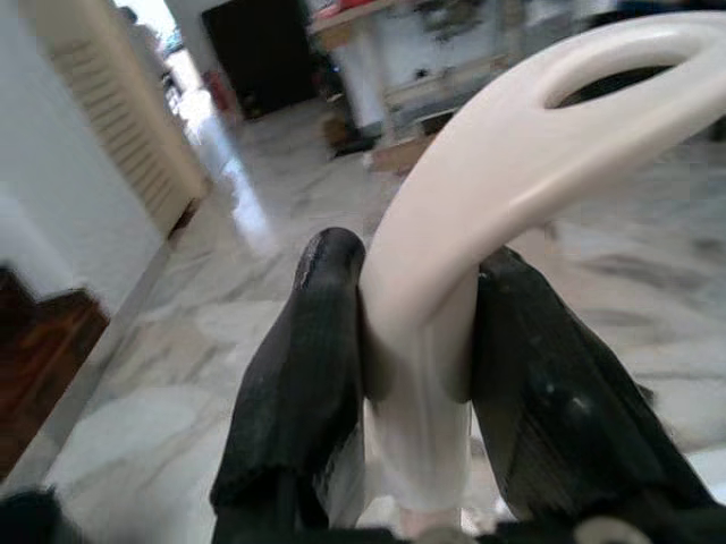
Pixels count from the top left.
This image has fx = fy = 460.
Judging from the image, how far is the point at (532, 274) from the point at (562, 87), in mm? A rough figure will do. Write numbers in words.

thirty-one millimetres

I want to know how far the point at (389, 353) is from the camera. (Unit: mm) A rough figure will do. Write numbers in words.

seventy-one millimetres

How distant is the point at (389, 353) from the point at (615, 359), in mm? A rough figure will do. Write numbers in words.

thirty-five millimetres

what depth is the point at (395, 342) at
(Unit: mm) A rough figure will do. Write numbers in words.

sixty-nine millimetres

